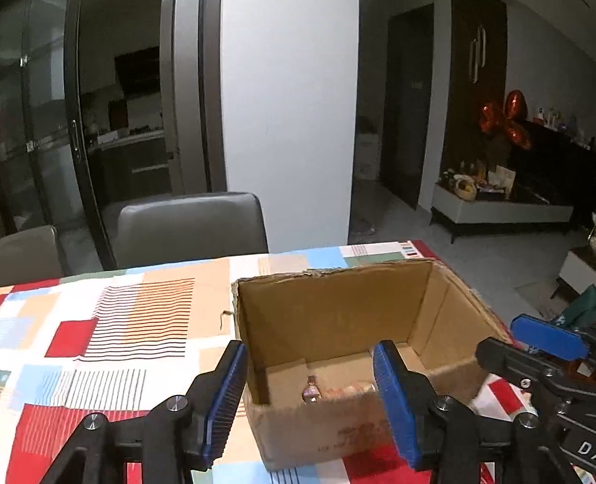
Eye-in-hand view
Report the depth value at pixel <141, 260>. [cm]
63.8cm

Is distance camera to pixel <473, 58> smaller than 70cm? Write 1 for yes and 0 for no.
0

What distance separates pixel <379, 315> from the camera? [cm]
34.7cm

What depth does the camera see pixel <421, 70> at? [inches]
91.4in

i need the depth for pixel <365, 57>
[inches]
118.1in

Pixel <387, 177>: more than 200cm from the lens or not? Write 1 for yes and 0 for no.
1

